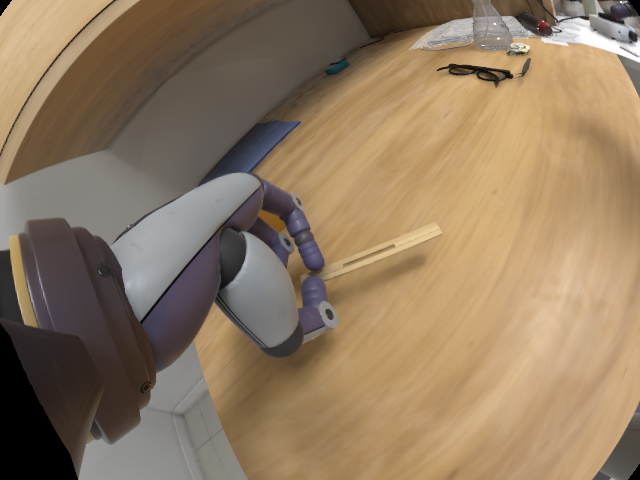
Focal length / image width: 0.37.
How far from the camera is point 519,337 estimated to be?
10.6 centimetres

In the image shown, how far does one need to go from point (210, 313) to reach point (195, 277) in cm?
28.1

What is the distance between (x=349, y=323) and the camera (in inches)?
7.31

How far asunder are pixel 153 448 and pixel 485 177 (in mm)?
1783

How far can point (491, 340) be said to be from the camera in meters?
0.12

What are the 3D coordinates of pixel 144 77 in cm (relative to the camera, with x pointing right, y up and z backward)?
(-42.3, 39.1, -35.7)

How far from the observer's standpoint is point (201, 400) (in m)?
1.15

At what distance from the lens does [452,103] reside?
0.27 metres

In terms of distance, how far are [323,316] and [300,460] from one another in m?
0.14

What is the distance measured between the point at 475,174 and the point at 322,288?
184 mm

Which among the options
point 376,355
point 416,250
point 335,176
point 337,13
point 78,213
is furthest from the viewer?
point 337,13

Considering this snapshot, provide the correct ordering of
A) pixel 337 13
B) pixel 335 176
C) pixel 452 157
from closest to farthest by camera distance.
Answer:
pixel 452 157
pixel 335 176
pixel 337 13

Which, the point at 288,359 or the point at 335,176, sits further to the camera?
the point at 335,176

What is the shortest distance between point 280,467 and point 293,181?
0.37 metres

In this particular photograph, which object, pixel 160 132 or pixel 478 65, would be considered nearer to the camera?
pixel 478 65

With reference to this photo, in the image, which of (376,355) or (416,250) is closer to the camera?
(376,355)

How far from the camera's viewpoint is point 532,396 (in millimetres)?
80

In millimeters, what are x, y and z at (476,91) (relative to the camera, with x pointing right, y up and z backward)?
(239, 226, -252)

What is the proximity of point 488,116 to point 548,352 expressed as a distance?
0.892 ft

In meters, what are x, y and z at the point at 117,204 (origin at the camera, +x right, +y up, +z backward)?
(-0.713, 0.125, -0.606)

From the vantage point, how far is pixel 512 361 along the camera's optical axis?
0.10 m

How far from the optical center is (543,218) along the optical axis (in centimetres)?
13.1

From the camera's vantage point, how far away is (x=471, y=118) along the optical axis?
231 millimetres
